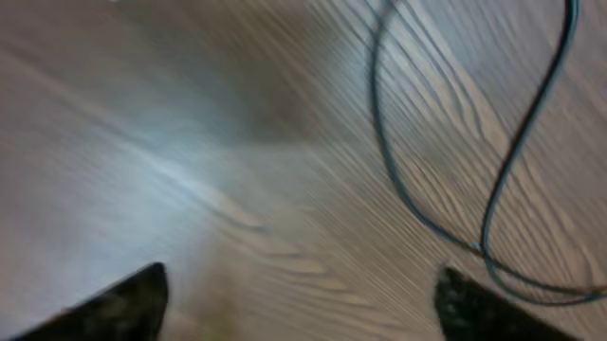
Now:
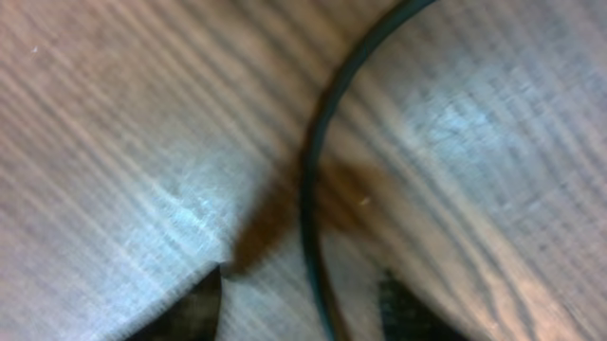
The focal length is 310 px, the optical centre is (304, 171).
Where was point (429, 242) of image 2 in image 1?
[436, 80]
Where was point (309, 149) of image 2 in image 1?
[378, 29]
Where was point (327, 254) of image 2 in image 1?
[383, 92]
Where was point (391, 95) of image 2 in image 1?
out of view
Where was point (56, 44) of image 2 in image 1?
out of view
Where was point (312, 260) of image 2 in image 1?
[375, 96]
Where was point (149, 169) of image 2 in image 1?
[286, 46]
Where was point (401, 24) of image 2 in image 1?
out of view
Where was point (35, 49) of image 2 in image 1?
out of view
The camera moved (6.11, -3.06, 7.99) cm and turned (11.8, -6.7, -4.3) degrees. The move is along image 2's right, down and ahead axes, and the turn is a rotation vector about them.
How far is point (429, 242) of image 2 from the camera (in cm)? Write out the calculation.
Match in image 1: (436, 80)
Lens distortion: small
With the camera's turn undone = (436, 80) rotated by (-11.8, 6.7, 4.3) degrees = (480, 155)
Shift in y = 155 - 242 = -87 px
Pixels from centre = 155 - 171 = -16 px
Depth = (focal length · move down - pixels from centre · move ahead) / shift = (310 · (-3.06) - (-16) · 7.99) / (-87) = (-948.6 - (-127.84)) / (-87) = -820.76 / (-87) = 9.4 cm
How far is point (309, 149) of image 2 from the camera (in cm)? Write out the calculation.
Match in image 1: (378, 29)
Lens distortion: small
With the camera's turn undone = (378, 29) rotated by (-11.8, 6.7, 4.3) degrees = (419, 104)
Shift in x = 419 - 309 = 110 px
Pixels from centre = 419 - 304 = 115 px
Depth = (focal length · move right - pixels from centre · move ahead) / shift = (310 · 6.11 - 115 · 7.99) / 110 = (1894.1 - 918.85) / 110 = 975.25 / 110 = 8.9 cm
